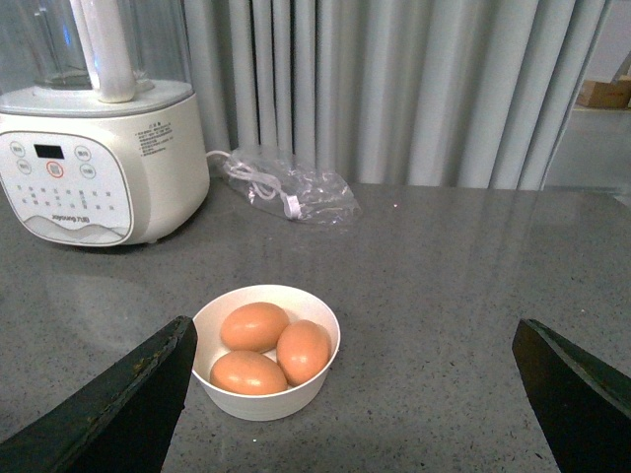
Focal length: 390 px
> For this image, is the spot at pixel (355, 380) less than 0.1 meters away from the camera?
No.
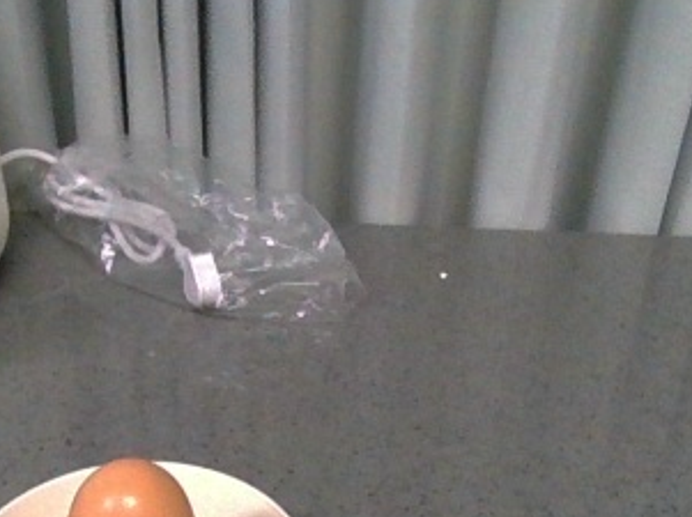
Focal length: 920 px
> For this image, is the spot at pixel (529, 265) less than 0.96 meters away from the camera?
Yes.
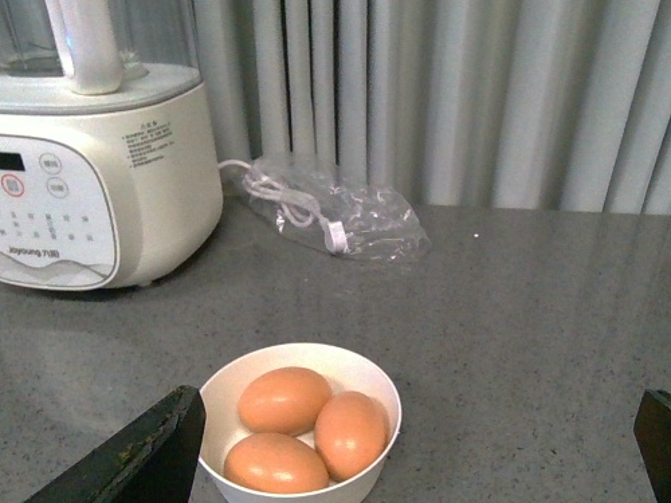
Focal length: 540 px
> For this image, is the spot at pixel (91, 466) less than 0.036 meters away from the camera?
No.
